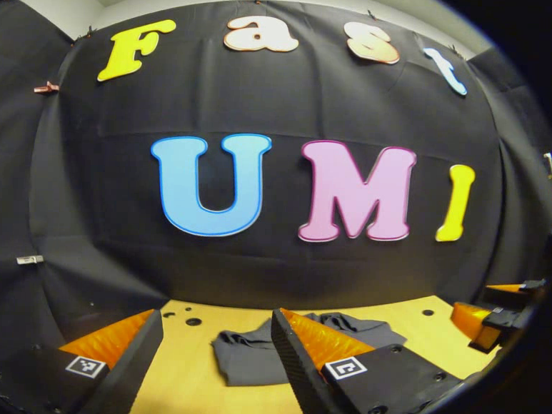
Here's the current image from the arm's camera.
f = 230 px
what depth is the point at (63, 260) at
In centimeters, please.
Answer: Approximately 50.0 cm.
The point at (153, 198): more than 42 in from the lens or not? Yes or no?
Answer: No.
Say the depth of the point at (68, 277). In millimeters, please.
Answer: Approximately 503 mm.
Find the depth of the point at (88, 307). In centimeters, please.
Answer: Approximately 54.0 cm.
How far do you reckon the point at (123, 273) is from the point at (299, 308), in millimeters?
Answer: Approximately 649 mm.
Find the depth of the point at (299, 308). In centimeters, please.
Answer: Approximately 71.6 cm.
